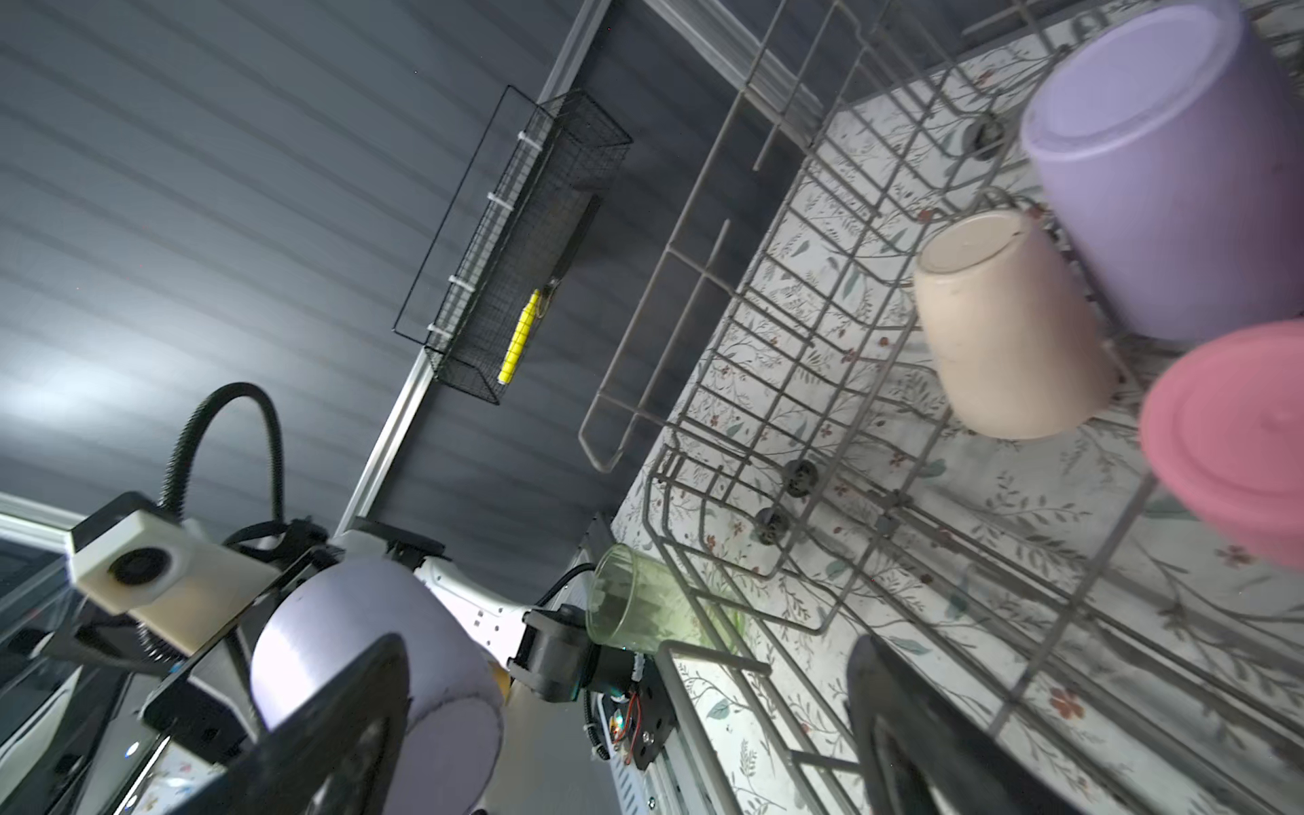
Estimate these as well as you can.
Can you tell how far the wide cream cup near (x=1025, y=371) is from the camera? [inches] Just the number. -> 9.2
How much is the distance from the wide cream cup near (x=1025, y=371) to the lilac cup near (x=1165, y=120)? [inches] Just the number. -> 4.4
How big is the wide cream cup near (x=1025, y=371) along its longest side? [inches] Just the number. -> 4.7
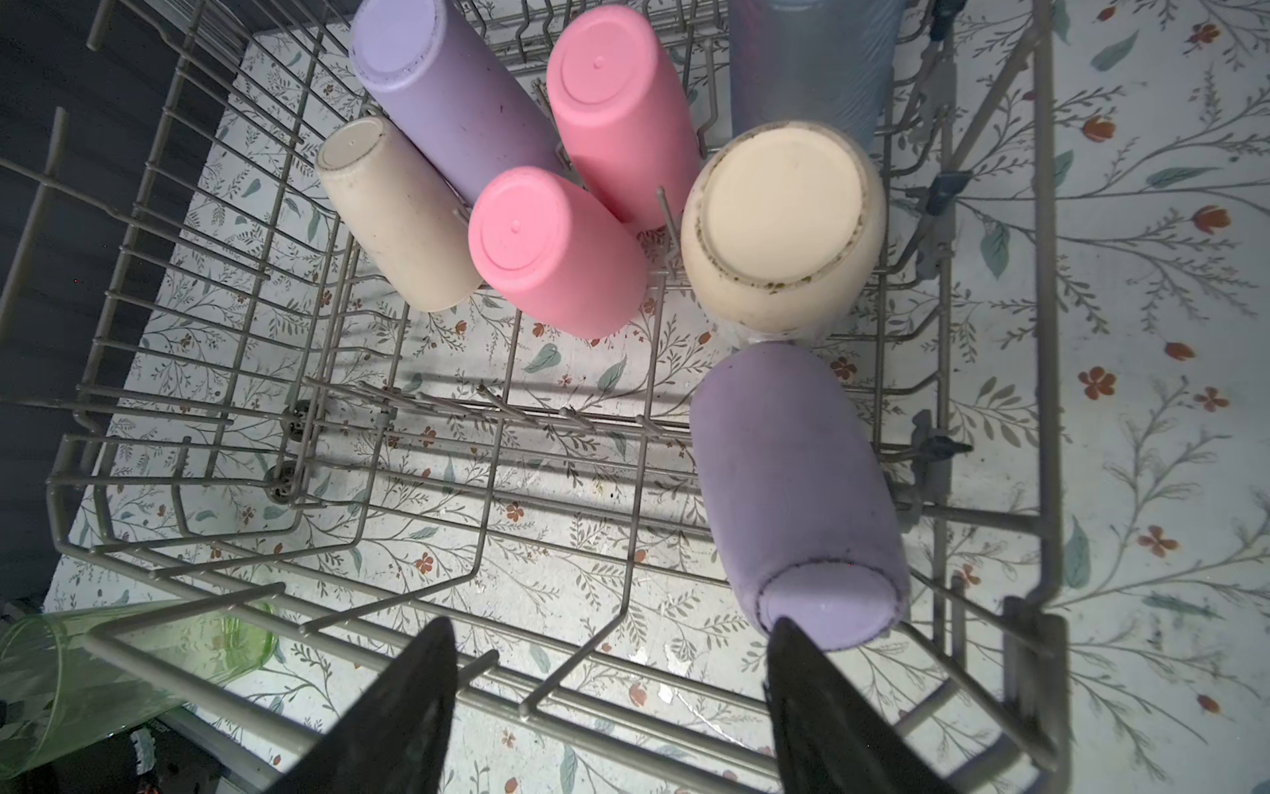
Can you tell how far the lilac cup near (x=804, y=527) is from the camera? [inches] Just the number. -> 5.6
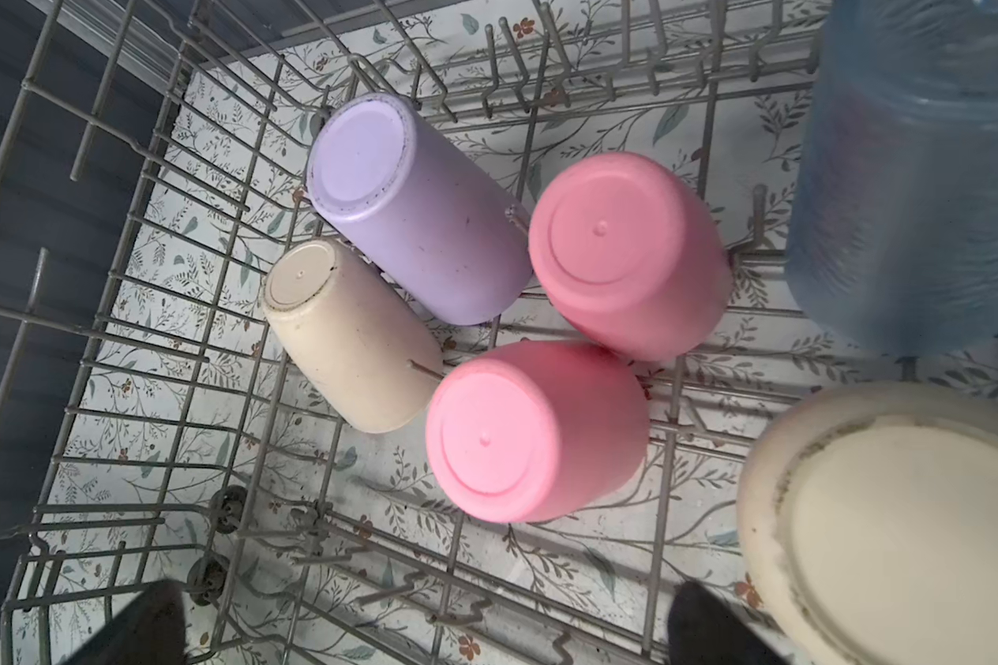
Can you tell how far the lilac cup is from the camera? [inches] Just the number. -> 8.9
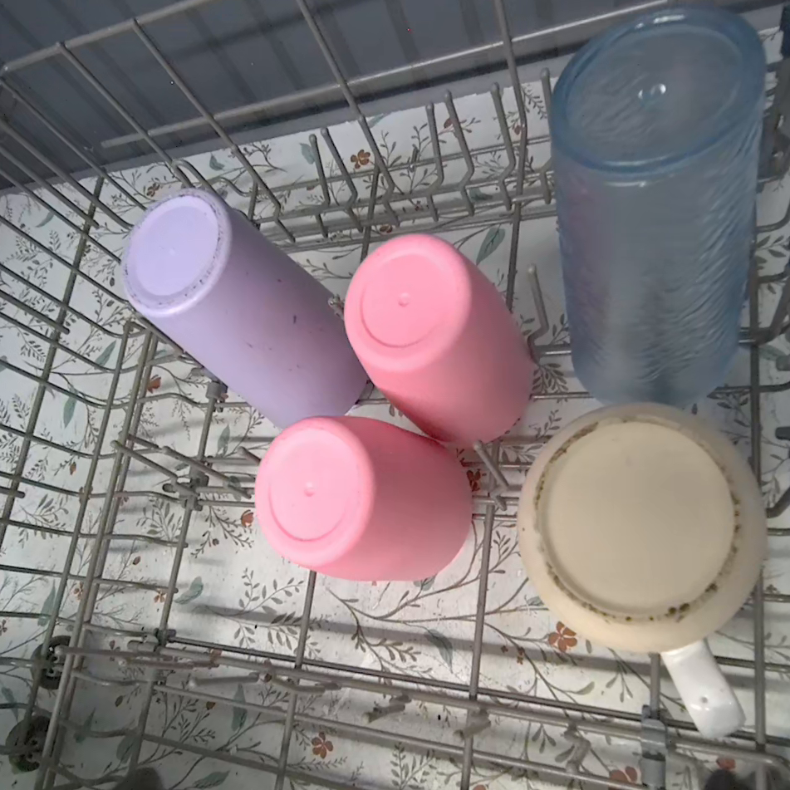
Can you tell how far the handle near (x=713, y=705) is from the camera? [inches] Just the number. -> 8.0
